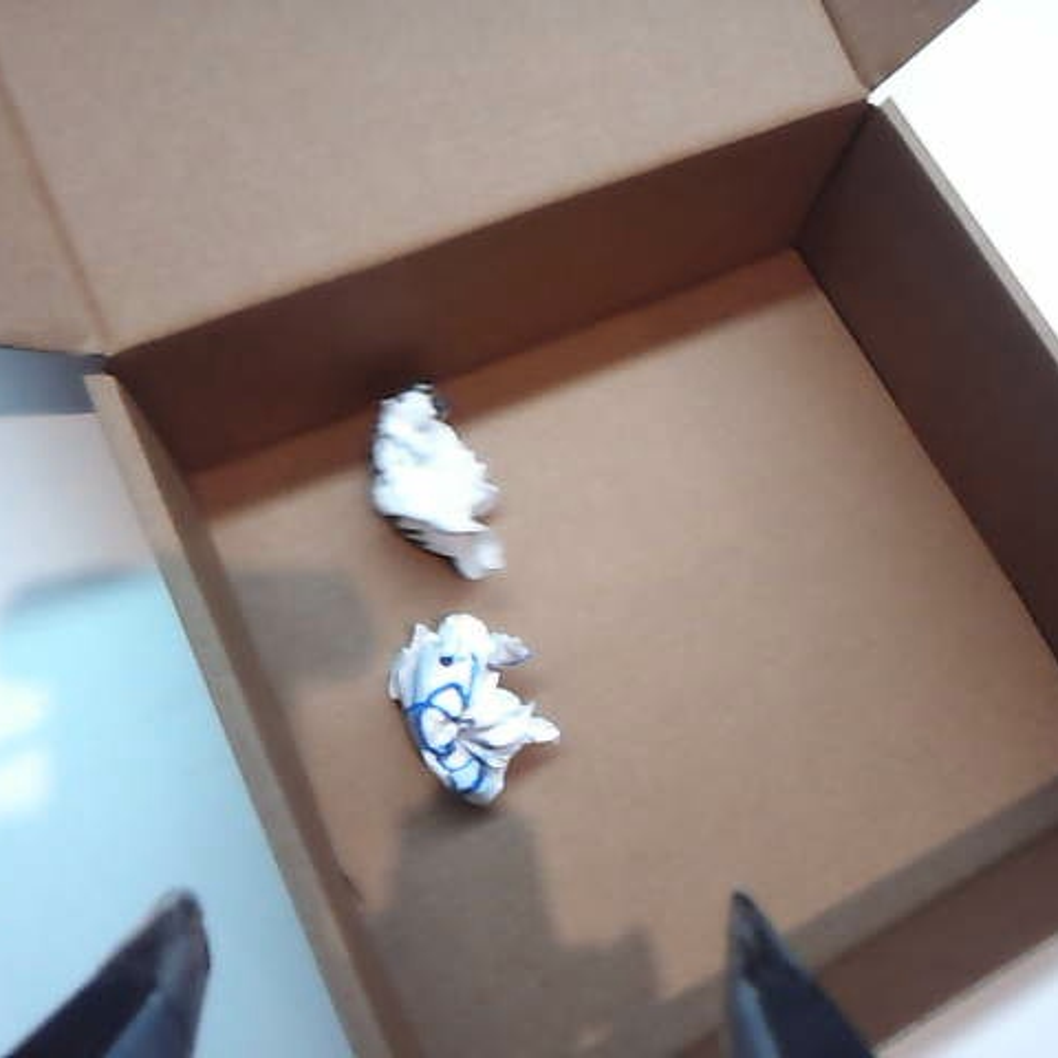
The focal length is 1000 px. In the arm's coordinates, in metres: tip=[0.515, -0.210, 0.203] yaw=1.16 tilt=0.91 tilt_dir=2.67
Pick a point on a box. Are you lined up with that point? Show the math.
Box: pixel (891, 662)
Going straight down, the gripper lands at: (459, 947)
Gap right in the picture ≈ 0.115 m
Gap up in the picture ≈ 0.075 m
Picture right, in the arm's axes = (cos(yaw), sin(yaw)) = (cos(1.16), sin(1.16)) = (0.399, 0.917)
Picture up, in the arm's axes = (-sin(yaw), cos(yaw)) = (-0.917, 0.399)
Move = gap right * picture right + gap up * picture up = 0.115 * (0.399, 0.917) + 0.075 * (-0.917, 0.399) = (-0.023, 0.135) m
Target = tip + move = (0.515, -0.210) + (-0.023, 0.135) = (0.492, -0.075) m
Length of the move = sqrt((-0.023)^2 + 0.135^2) = 0.137 m
Lined up (within 0.02 m)? 0.137 >= 0.02, so no
